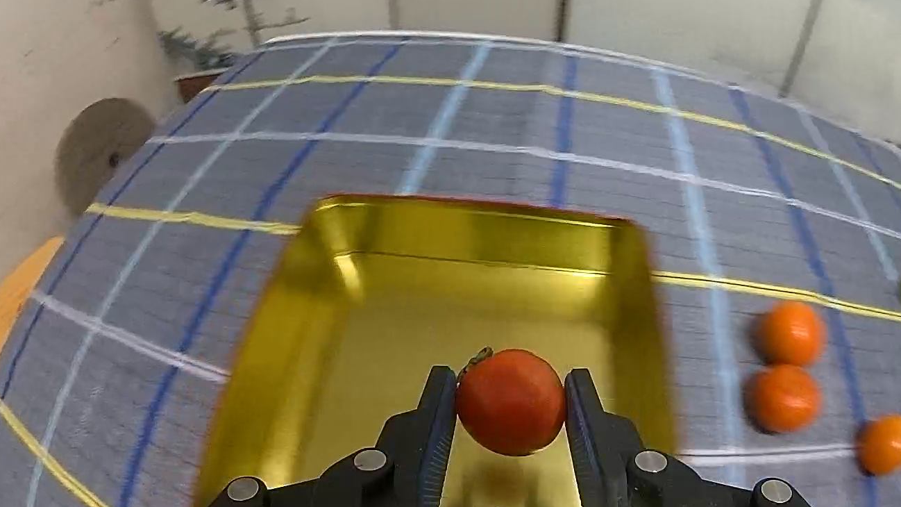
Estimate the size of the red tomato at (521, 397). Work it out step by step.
Physical span ~ 2.9 cm
Edges: (467, 429), (558, 377)
Apparent span = sqrt((558 - 467)**2 + (429 - 377)**2) = 105 px
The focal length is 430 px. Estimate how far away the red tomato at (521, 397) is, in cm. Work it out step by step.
Depth = focal length * physical span / apparent span = 430 * 2.9 / 105 = 11.9 cm
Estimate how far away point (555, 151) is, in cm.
32.5
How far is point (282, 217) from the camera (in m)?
0.27
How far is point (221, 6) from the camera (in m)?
0.93
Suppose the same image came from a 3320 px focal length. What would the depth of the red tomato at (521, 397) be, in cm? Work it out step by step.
Depth = focal length * physical span / apparent span = 3320 * 2.9 / 105 = 91.7 cm
